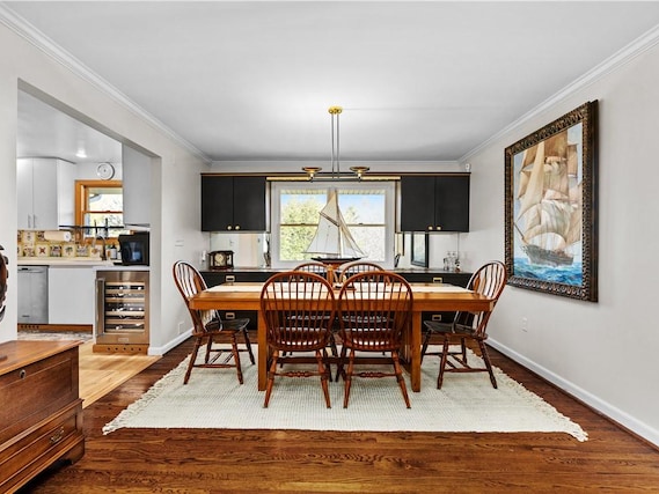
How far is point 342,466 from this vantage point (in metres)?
2.15

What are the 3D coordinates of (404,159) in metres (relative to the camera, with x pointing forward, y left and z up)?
(5.92, -1.05, 1.23)

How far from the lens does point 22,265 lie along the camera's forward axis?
521cm

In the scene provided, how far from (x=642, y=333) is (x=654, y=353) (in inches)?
5.3

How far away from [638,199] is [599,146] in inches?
21.7

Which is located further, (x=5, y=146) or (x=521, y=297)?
(x=521, y=297)

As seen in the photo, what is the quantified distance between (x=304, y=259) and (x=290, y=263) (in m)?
0.21

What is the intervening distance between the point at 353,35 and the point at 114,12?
4.24 ft

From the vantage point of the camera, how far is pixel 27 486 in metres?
1.91

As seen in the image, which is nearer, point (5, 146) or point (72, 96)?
point (5, 146)

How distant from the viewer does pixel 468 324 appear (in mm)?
3820

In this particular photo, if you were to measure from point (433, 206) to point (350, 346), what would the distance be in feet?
11.0

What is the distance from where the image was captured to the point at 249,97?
342cm

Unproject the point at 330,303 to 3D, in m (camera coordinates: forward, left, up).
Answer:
(3.02, -0.01, -0.41)

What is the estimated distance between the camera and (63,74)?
2.69 metres

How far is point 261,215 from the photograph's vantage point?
5.78 meters

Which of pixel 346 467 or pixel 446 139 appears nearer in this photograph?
pixel 346 467

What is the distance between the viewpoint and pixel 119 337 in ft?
14.2

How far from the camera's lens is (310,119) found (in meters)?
4.04

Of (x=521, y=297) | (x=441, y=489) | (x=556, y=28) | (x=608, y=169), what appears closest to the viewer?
(x=441, y=489)

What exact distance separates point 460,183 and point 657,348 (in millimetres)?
3634

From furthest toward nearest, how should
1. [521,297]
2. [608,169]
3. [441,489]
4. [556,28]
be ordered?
1. [521,297]
2. [608,169]
3. [556,28]
4. [441,489]

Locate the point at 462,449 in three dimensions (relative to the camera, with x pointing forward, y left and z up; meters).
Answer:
(2.37, -0.74, -1.13)
